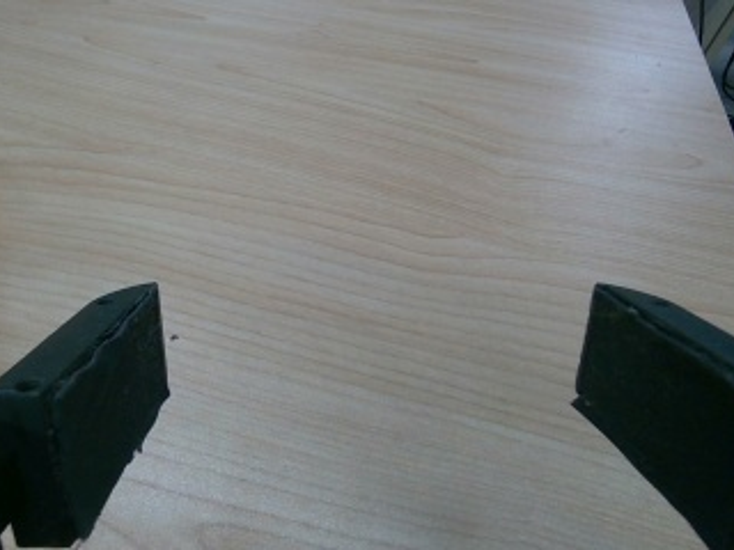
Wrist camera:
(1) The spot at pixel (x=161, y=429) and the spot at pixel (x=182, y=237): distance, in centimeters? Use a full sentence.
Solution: The actual distance between the spot at pixel (x=161, y=429) and the spot at pixel (x=182, y=237) is close to 7.9 centimeters.
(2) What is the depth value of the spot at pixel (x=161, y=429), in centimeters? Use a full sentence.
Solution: Looking through the camera, the spot at pixel (x=161, y=429) is about 14.3 centimeters away.
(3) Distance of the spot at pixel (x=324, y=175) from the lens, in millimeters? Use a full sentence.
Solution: The depth of the spot at pixel (x=324, y=175) is 223 millimeters.
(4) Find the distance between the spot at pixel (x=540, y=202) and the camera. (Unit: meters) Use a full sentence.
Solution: In this image, the depth of the spot at pixel (x=540, y=202) is roughly 0.224 meters.
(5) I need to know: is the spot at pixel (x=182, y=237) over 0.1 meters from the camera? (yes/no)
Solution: Yes.
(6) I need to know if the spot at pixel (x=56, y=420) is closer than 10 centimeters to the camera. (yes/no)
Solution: Yes.
